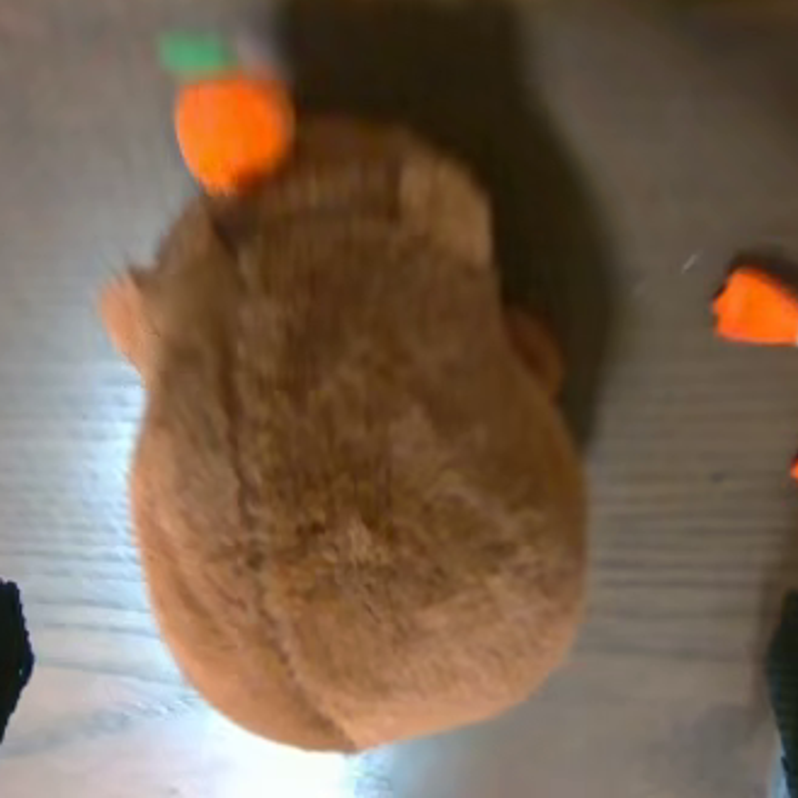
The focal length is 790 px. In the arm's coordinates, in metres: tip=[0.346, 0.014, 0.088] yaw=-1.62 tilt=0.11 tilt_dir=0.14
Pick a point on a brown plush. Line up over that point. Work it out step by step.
Brown plush: pixel (362, 503)
Going straight down, the gripper lands at: (388, 550)
Offset right in the image: about -0.003 m
Offset up in the image: about 0.007 m
Image right, in the arm's axes = (cos(yaw), sin(yaw)) = (cos(-1.62), sin(-1.62)) = (-0.049, -0.999)
Image up, in the arm's axes = (-sin(yaw), cos(yaw)) = (0.999, -0.049)
Move = offset right * image right + offset up * image up = -0.003 * (-0.049, -0.999) + 0.007 * (0.999, -0.049) = (0.007, 0.003) m
New position = tip + move = (0.346, 0.014) + (0.007, 0.003) = (0.353, 0.017) m
Distance to move = sqrt(0.007^2 + 0.003^2) = 0.008 m
Lined up before the move (within 0.02 m)? 0.008 < 0.02, so yes
